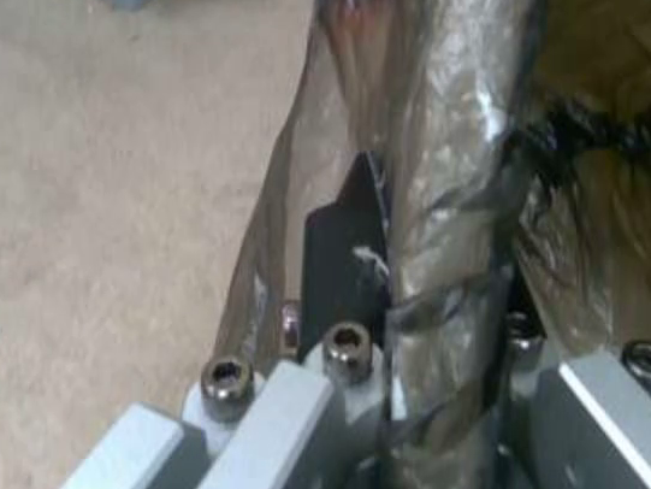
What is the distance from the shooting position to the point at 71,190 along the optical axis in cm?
59.0

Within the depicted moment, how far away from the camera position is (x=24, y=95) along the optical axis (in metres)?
0.645

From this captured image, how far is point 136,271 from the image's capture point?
55.2cm

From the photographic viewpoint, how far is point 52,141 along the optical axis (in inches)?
24.27

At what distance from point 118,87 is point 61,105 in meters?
0.062

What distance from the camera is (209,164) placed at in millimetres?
624

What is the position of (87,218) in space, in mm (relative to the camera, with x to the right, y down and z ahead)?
(-235, -19, 575)

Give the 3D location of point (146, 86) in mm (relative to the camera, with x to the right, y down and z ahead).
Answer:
(-206, -137, 666)

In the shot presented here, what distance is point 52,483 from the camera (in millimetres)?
458

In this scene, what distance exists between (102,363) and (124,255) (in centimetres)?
8.6

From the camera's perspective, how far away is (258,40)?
71.2cm

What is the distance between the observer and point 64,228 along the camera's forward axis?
567mm

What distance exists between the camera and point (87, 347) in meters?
0.512

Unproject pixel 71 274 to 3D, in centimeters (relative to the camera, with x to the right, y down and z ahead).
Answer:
(-23.6, 2.0, 54.4)
